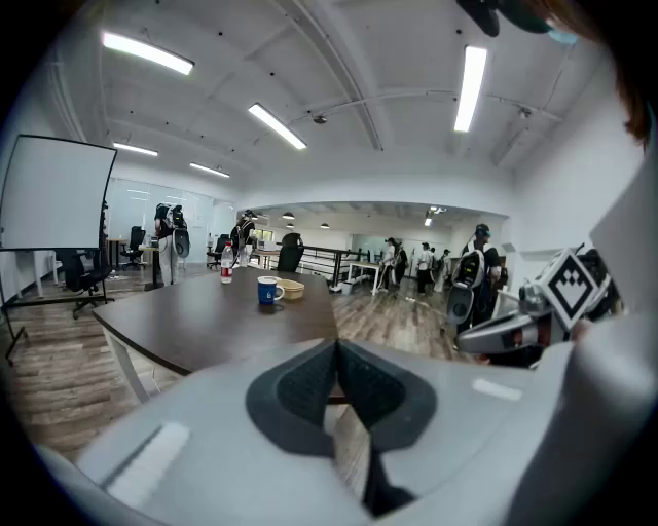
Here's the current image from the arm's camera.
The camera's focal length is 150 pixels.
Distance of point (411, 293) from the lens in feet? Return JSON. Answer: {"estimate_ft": 14.5}
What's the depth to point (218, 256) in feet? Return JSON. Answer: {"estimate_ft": 13.4}
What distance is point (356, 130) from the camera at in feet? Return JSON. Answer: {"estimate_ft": 9.4}
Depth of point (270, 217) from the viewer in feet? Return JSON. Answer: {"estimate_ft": 18.6}
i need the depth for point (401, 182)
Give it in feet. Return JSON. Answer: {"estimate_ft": 10.0}
